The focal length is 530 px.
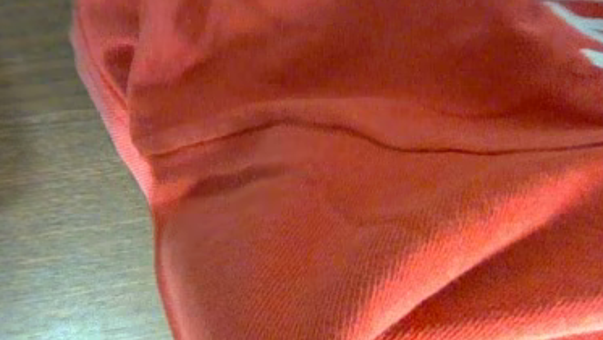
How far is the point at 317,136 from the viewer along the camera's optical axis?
18.8 cm

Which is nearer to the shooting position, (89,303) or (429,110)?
(429,110)

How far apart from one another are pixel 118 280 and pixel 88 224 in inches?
1.17

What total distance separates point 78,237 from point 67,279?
0.072 ft

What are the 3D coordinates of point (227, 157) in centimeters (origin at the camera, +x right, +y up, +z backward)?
(-2.6, 0.4, -18.7)

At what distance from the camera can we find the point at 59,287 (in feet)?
0.777

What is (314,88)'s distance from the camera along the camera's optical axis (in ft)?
0.647

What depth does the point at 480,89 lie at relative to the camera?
7.77 inches

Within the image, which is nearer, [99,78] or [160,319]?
[99,78]

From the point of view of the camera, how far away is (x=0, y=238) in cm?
22.9

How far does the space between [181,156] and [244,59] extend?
4.2 cm

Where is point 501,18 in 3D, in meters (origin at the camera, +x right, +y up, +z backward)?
(0.074, 0.056, -0.195)

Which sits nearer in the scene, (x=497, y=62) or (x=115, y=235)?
(x=497, y=62)

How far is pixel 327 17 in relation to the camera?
0.196 m

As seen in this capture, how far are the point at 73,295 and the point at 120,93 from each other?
0.102m

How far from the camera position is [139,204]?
0.227m

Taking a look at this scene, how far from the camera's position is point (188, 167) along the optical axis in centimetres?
18.9

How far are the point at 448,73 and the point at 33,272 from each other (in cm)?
19.7

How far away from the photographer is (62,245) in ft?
0.758

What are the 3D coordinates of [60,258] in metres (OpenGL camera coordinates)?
(-0.107, -0.039, -0.233)
